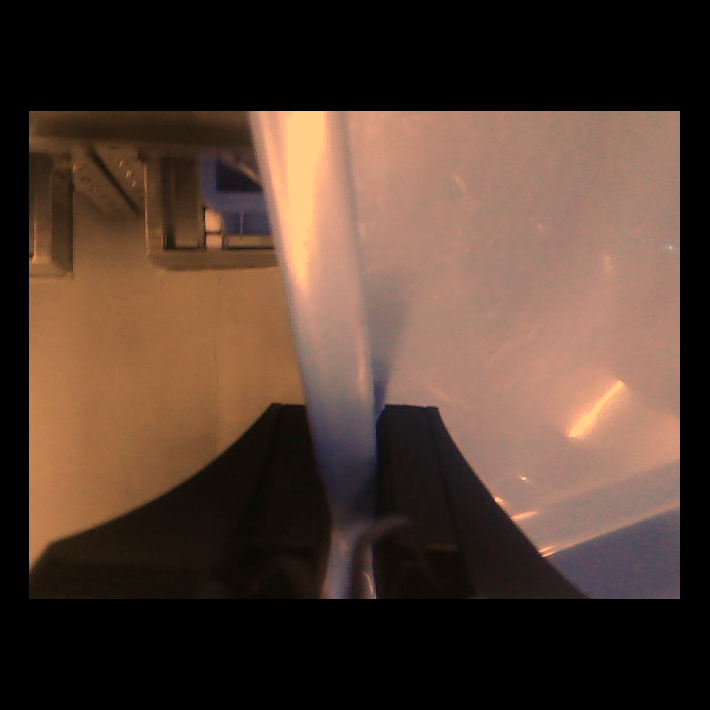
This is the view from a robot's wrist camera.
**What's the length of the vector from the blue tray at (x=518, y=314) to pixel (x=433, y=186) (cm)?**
Looks like 6 centimeters.

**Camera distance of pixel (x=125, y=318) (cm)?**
I'd estimate 100 centimeters.

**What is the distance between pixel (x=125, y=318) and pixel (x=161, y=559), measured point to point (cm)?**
About 103 centimeters, straight-line.

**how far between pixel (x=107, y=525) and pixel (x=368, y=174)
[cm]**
Close to 12 centimeters.

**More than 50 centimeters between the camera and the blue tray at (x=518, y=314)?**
no

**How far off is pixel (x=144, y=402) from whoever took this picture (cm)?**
101 centimeters from the camera.

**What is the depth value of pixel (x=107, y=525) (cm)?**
It's 7 centimeters away.

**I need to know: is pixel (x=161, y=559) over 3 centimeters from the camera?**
yes

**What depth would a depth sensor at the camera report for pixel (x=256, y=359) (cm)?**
I'd say 109 centimeters.

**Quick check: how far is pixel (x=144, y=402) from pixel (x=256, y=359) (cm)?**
About 24 centimeters, straight-line.

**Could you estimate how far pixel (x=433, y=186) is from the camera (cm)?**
It's about 16 centimeters away.

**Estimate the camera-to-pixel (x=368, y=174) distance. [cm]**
It's about 16 centimeters away.

